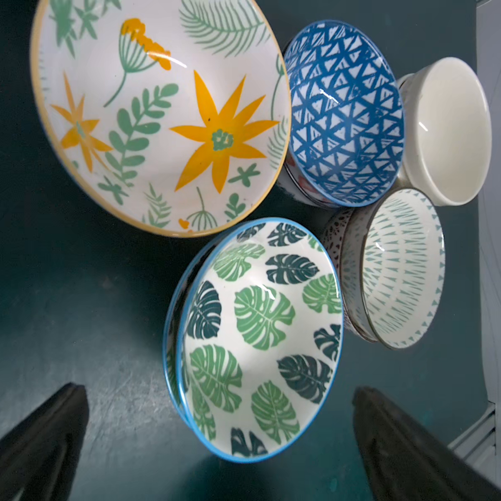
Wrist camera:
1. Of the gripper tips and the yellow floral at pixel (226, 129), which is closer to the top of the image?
The yellow floral at pixel (226, 129) is nearer the top of the image than the gripper tips.
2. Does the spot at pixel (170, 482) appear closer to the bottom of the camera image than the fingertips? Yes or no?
Yes.
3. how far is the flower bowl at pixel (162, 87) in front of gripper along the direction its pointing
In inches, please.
The flower bowl at pixel (162, 87) is 4.7in ahead.
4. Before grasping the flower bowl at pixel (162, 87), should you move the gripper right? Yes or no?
No
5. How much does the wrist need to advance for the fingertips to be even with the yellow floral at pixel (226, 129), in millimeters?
That'd be 122mm.
